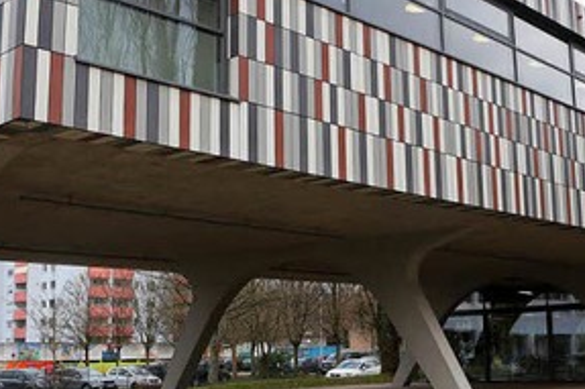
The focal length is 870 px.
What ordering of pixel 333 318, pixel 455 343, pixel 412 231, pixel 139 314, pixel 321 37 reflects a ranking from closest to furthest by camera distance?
pixel 321 37 < pixel 412 231 < pixel 455 343 < pixel 333 318 < pixel 139 314

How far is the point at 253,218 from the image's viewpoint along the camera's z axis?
18.6m

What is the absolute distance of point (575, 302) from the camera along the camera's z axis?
31.7 metres

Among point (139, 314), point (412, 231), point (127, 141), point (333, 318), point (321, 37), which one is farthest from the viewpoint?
point (139, 314)

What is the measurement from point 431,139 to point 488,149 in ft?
6.51

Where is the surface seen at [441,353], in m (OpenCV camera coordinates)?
(3.33, 3.55, 19.29)

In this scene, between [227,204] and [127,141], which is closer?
[127,141]

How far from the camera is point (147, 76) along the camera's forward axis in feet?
38.7

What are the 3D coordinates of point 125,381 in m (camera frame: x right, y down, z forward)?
(-8.40, 9.46, 44.34)

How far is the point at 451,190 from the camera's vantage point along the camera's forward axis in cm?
1655

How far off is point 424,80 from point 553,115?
5.01 metres

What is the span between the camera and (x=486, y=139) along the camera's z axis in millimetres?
17739

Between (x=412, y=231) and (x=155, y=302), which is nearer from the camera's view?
(x=412, y=231)

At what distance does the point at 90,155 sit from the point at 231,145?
2.07 m

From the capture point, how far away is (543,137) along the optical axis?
1951 centimetres

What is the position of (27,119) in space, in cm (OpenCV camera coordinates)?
(-316, -90, 1054)

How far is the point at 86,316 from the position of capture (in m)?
59.3

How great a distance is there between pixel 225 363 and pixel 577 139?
51932mm

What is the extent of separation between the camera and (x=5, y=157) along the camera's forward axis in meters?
12.1

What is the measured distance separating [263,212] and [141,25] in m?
6.48

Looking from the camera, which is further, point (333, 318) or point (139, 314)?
point (139, 314)

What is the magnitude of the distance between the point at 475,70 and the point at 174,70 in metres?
7.97

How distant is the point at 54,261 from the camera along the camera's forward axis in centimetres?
2464
